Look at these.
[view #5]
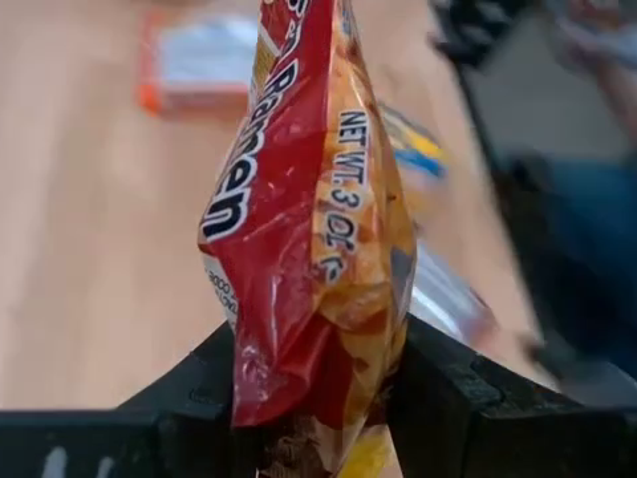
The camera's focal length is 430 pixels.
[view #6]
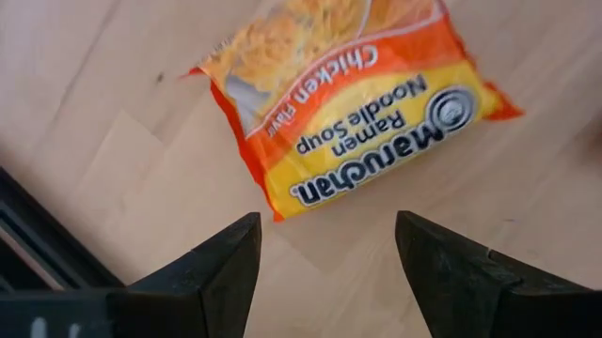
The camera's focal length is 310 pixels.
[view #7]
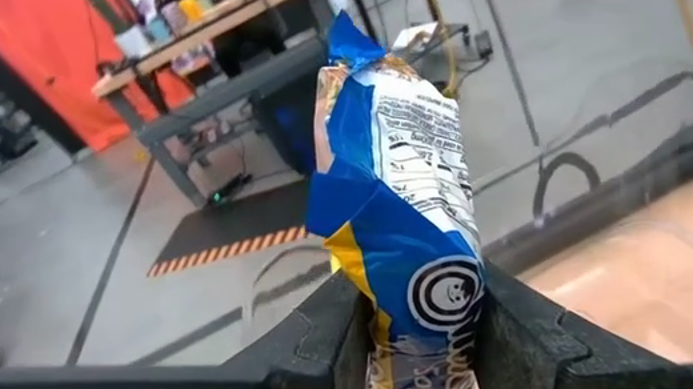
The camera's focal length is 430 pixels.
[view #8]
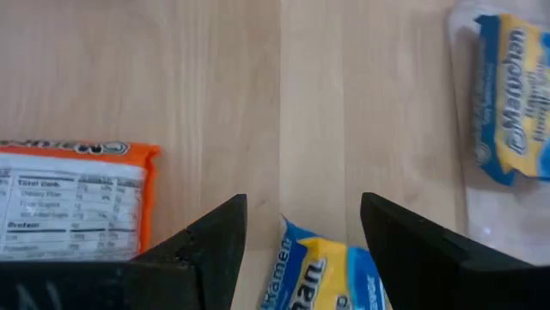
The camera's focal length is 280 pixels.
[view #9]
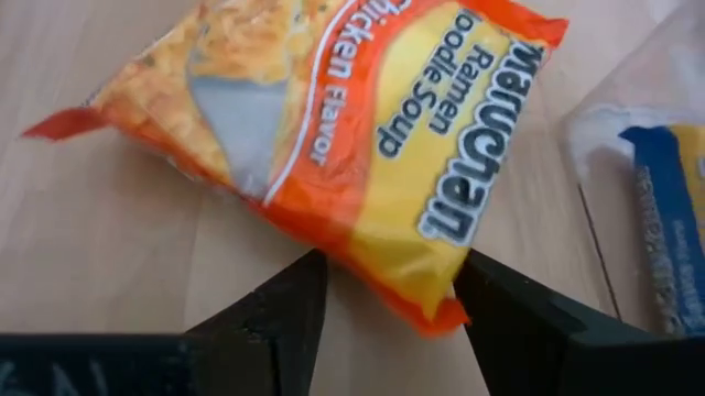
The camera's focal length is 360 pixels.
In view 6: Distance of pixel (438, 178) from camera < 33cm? yep
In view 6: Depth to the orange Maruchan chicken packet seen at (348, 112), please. 14.7cm
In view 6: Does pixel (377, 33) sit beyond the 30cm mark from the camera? nope
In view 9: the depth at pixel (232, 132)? 8.8cm
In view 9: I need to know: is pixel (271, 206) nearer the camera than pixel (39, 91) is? yep
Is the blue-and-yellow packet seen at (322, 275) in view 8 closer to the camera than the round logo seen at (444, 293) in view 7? nope
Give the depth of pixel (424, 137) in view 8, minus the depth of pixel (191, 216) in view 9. 10.1cm
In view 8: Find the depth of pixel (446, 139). 21.3cm
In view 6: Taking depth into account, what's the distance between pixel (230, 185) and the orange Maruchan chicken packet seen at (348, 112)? 9.4cm
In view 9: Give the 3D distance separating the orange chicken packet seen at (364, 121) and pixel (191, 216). 5.8cm
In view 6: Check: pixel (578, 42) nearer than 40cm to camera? yep
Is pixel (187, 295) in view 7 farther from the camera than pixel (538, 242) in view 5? yep
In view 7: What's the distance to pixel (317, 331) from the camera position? 6.7cm
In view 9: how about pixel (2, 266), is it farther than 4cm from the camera yep
